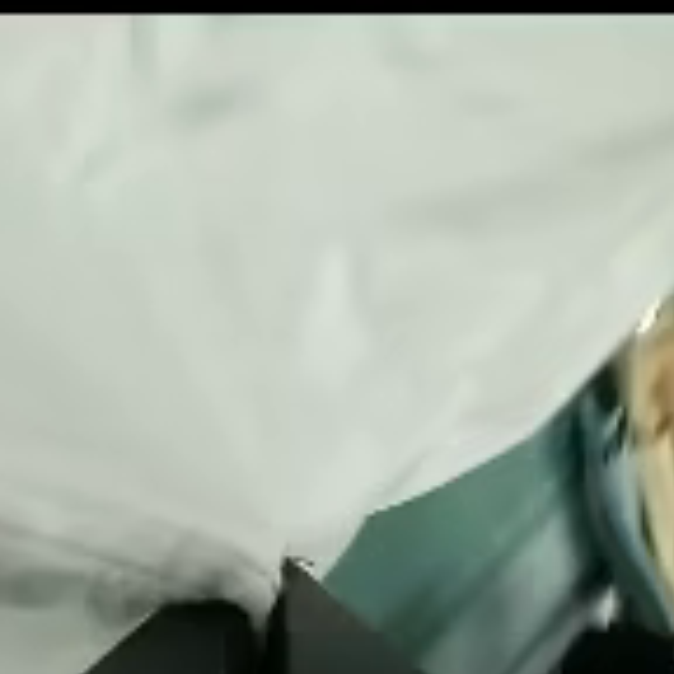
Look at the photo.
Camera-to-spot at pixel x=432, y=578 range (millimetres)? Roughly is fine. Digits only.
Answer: 628
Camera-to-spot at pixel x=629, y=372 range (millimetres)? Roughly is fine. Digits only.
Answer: 744
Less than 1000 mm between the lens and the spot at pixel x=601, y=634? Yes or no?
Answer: yes
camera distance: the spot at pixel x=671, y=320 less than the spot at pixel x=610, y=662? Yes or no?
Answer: no
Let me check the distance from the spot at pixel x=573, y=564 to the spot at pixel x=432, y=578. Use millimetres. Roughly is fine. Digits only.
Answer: 163
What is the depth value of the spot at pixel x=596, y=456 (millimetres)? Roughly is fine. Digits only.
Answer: 733
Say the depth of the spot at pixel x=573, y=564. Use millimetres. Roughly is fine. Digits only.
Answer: 752
